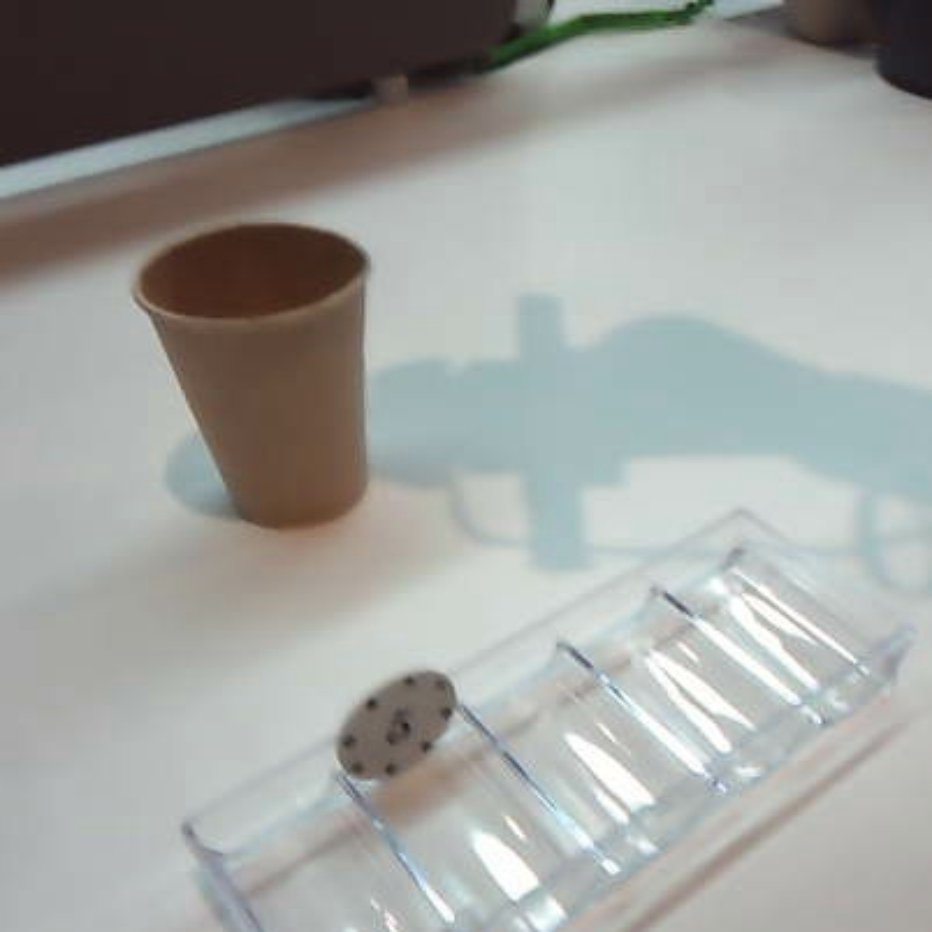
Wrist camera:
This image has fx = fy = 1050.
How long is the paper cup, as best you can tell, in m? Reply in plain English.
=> 0.107 meters end to end.
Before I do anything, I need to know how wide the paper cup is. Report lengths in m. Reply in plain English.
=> Around 0.061 meters, I'd say.
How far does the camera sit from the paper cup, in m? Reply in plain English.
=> Depth: 0.337 meters.
